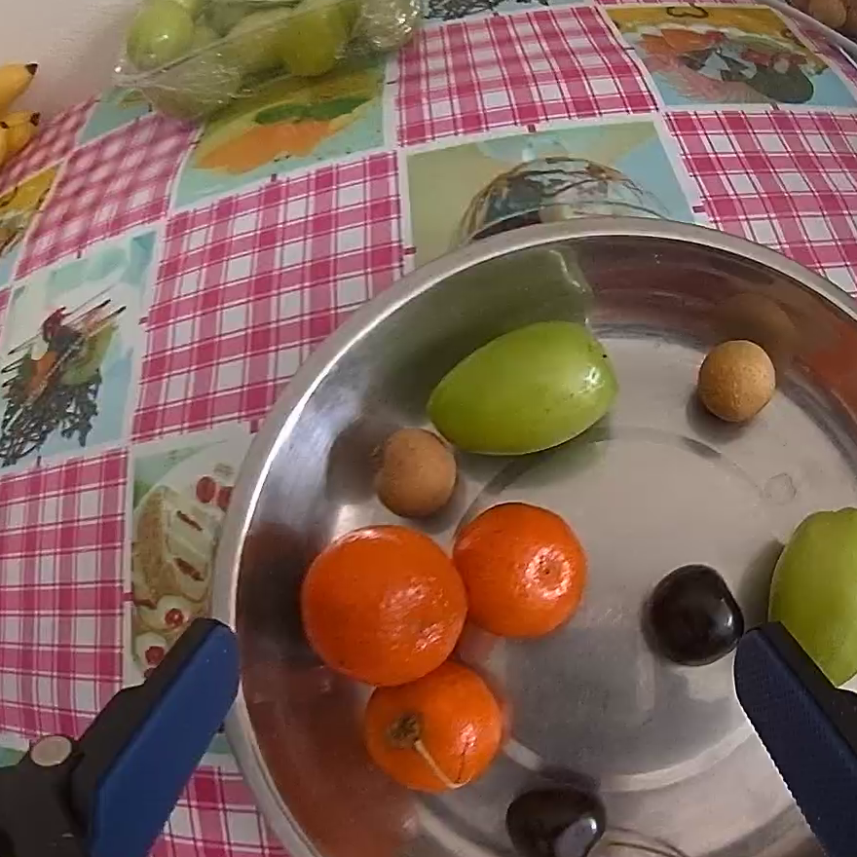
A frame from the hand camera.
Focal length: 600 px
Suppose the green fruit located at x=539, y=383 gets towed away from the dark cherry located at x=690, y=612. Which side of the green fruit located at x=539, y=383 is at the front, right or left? left
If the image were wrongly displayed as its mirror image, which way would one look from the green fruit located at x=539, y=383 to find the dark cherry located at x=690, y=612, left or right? left
